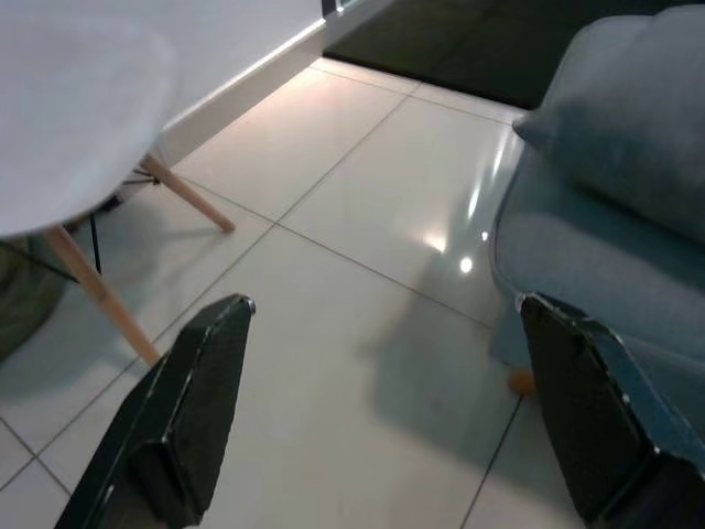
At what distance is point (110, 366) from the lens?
79.2 cm

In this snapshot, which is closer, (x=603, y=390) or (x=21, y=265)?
(x=603, y=390)

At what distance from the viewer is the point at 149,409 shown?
7.1cm

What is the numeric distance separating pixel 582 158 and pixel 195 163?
0.953 m

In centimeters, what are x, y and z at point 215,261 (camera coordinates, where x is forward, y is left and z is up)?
(91.4, 28.2, 0.1)

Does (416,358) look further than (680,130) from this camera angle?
Yes

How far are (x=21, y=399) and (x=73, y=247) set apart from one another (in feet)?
1.190

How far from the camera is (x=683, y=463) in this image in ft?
0.205

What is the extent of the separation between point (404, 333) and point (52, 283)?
670 mm

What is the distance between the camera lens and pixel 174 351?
0.266 ft

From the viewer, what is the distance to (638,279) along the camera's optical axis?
377 millimetres

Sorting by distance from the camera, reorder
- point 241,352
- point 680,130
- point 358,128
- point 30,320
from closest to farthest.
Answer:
1. point 241,352
2. point 680,130
3. point 30,320
4. point 358,128

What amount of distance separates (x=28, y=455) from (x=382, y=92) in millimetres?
1132

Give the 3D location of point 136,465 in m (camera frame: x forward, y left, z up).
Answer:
(0.065, 0.032, -0.029)

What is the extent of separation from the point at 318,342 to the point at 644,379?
74.3 cm

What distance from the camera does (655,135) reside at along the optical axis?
34.1 cm

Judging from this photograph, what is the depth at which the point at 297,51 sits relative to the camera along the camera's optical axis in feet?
4.347

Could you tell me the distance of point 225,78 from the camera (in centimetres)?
115.6

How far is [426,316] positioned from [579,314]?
740 mm

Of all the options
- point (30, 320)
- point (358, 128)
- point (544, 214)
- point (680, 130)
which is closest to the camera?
point (680, 130)

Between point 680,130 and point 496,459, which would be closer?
point 680,130

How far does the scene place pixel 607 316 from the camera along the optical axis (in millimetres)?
381

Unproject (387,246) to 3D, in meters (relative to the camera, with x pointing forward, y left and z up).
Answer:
(0.916, -0.064, 0.032)
